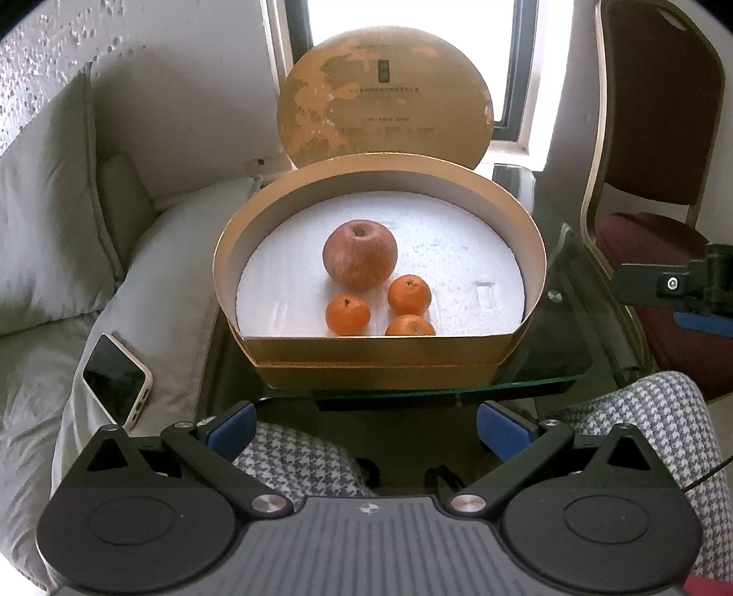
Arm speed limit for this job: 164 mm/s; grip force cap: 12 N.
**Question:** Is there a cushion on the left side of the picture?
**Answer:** Yes, a grey one.

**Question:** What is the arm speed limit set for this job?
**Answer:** 164 mm/s

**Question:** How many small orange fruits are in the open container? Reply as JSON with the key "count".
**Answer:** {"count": 3}

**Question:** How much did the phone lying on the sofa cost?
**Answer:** The photo can't show its price.

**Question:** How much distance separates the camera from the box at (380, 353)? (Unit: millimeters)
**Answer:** Close to 284 mm.

